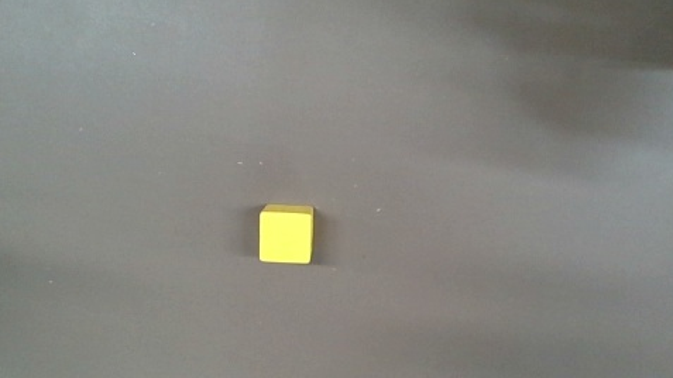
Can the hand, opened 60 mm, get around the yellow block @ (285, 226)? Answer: yes
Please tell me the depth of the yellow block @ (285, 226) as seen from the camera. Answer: roughly 52 cm
